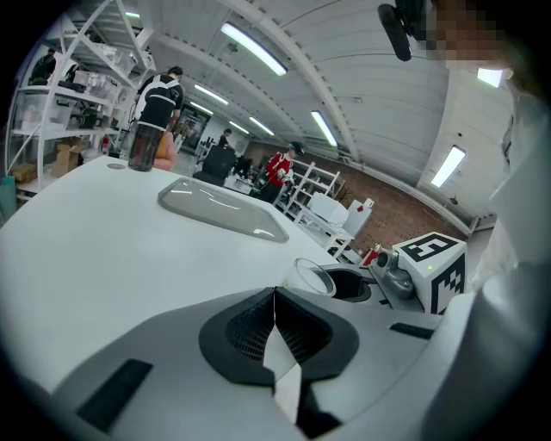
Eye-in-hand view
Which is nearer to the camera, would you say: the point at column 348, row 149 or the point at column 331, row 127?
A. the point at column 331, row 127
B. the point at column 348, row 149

A. the point at column 331, row 127

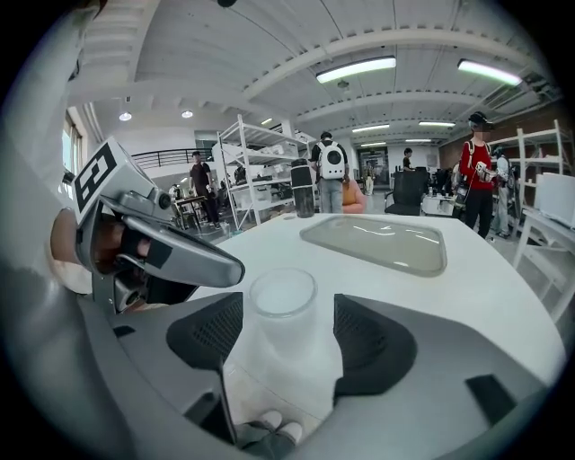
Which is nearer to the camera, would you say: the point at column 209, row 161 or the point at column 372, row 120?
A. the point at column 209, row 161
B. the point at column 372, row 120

B. the point at column 372, row 120

